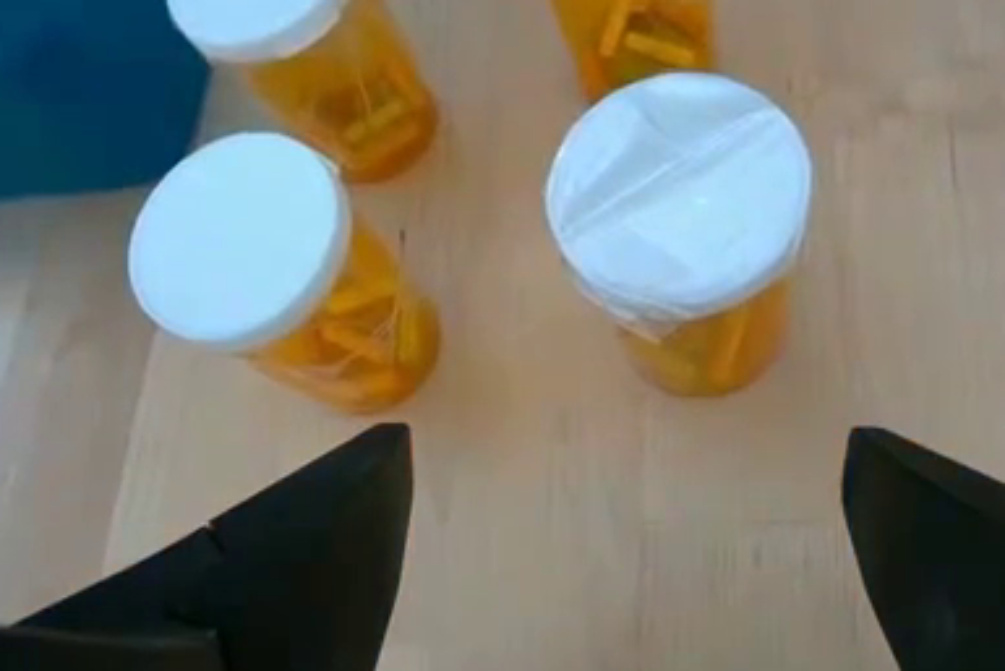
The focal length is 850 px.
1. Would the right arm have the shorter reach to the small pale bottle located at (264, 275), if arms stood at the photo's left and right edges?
No.
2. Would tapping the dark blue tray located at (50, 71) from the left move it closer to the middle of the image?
Yes.
